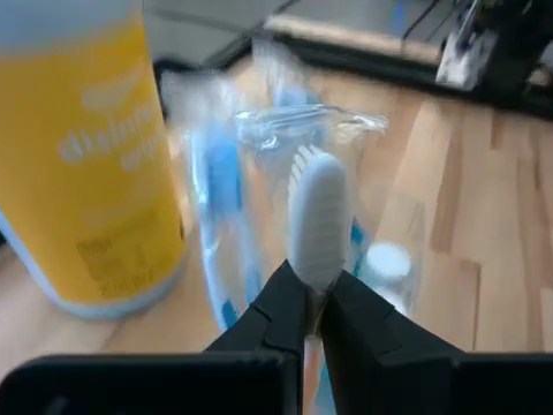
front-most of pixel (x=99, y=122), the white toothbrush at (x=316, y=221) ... the white toothbrush at (x=316, y=221)
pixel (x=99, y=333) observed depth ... 26 cm
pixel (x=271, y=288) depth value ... 9 cm
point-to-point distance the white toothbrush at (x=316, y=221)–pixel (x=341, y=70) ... 53 cm
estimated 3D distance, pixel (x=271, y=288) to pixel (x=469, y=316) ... 24 cm
